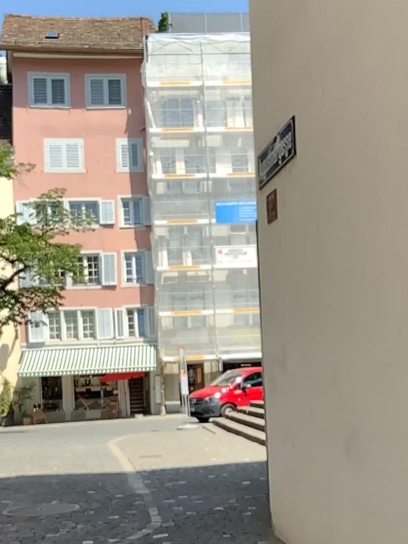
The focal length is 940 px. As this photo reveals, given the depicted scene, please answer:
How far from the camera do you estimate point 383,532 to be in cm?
383

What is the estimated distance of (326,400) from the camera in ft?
15.3

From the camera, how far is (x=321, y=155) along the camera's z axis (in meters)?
4.65

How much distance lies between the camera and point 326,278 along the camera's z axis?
15.2ft

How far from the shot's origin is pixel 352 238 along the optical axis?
418cm

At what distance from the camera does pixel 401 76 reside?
354 cm

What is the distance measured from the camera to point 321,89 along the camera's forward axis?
463cm
